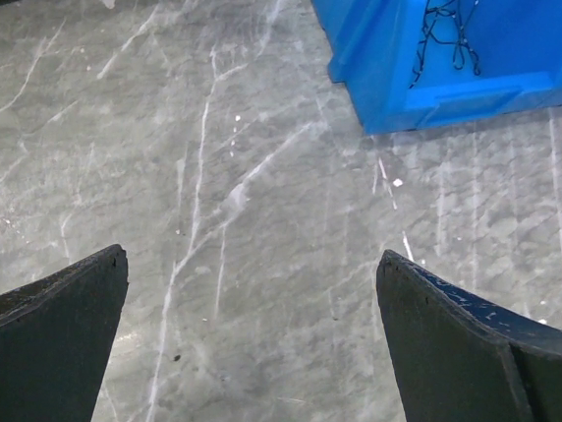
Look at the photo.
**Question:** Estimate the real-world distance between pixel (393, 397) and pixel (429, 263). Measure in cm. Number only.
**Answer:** 9.5

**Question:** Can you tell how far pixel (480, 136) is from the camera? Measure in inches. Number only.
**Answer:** 13.9

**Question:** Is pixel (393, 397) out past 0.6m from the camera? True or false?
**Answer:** False.

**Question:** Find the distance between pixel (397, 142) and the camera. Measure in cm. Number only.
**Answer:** 33.2

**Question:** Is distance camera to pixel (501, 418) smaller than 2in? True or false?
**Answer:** False.

